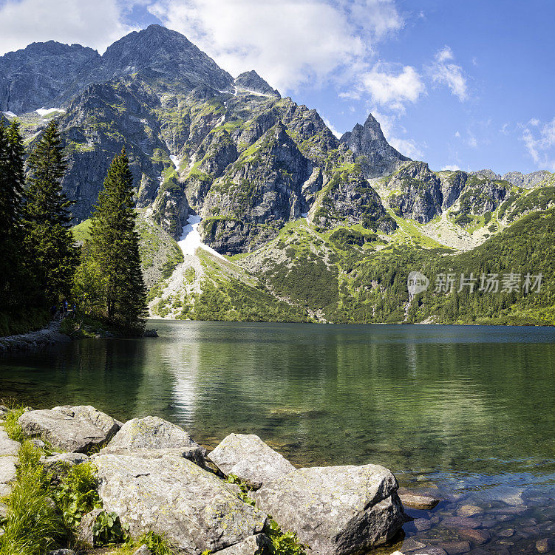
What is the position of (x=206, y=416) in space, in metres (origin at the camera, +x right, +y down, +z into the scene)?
(-4.81, 9.43, 27.08)

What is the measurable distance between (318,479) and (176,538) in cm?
543

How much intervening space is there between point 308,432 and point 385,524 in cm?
1234

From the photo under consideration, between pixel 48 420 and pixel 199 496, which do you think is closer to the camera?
pixel 199 496

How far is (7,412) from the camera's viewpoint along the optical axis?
19.7 m

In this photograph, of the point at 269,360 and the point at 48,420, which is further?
the point at 269,360

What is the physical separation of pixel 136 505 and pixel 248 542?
9.21 ft

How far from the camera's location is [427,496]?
581 inches

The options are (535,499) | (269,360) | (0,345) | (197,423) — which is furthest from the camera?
(269,360)

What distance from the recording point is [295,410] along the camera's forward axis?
29912 mm

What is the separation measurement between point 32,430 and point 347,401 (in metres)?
24.2

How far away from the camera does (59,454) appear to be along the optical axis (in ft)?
39.5

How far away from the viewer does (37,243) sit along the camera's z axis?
66.9 meters

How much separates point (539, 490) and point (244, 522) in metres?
13.2

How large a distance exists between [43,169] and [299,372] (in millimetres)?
59352

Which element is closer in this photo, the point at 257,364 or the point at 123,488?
the point at 123,488

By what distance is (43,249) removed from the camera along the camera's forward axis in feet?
219

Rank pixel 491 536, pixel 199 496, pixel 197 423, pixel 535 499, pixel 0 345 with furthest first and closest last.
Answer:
pixel 0 345, pixel 197 423, pixel 535 499, pixel 491 536, pixel 199 496

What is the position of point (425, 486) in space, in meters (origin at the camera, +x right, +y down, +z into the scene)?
(5.91, 8.38, 16.00)

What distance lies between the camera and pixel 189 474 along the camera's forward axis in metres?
10.7

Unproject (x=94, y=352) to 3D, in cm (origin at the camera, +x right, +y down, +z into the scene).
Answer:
(-2680, 1107, 5848)

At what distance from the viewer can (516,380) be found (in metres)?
46.3

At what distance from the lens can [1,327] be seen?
177 ft
